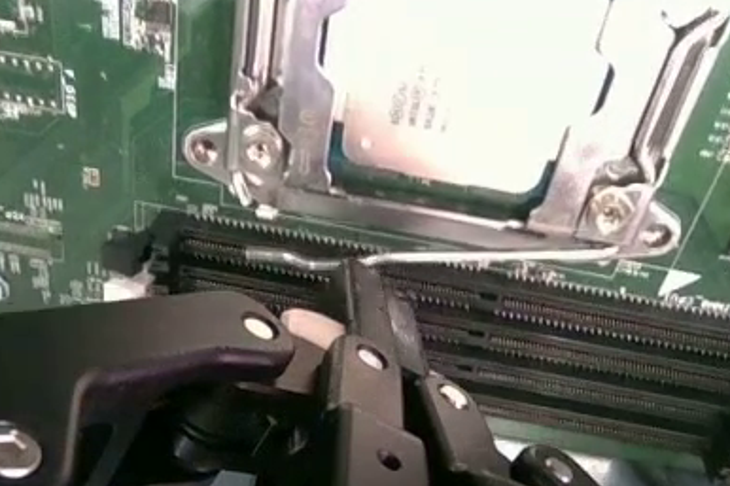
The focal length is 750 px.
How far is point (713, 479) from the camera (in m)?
0.179
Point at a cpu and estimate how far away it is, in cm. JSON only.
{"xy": [468, 55], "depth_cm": 13.2}
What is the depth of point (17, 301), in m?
0.191
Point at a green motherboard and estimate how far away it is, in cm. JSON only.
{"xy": [34, 67], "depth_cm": 15.3}
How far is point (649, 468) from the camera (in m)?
0.194
